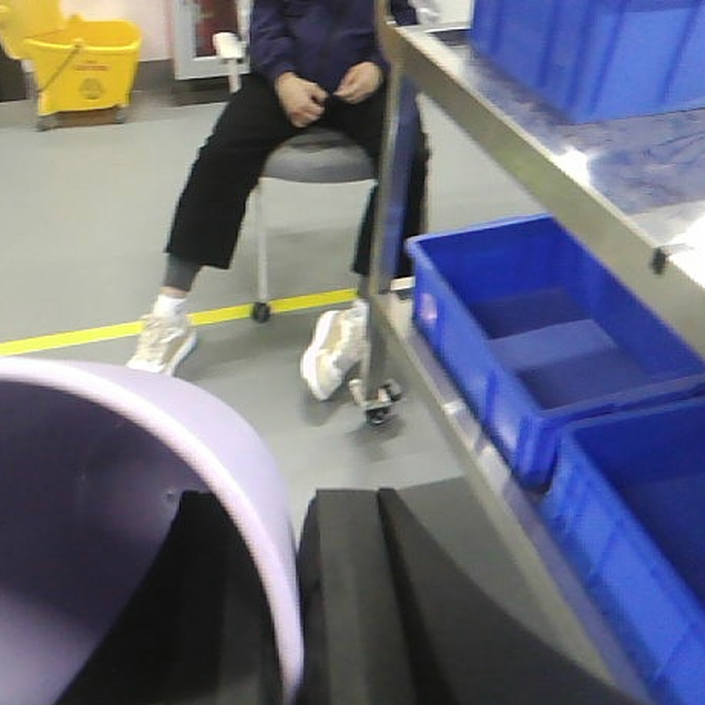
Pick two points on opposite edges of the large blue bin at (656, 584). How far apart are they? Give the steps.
Real size ≈ 36.0 cm
Opposite edges: (656, 408), (656, 699)
Size in the image = 699 - 408 = 291 px
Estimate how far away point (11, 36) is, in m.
2.896
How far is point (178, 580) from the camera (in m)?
0.093
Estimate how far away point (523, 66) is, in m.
1.027
